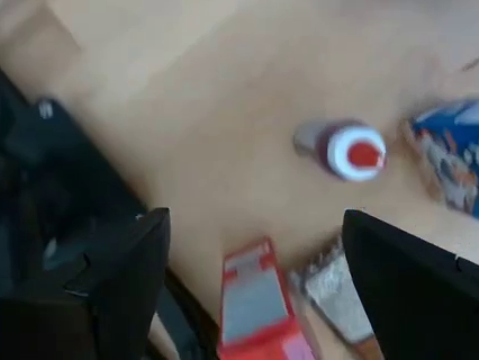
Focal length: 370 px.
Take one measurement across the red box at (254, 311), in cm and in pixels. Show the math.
True size ≈ 4.1 cm
Endpoints: (220, 324), (289, 299)
Apparent size = √((289 − 220)² + (324 − 299)²) = 73 px
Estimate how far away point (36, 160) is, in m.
0.26
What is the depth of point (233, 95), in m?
0.28
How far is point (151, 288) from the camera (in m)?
0.09
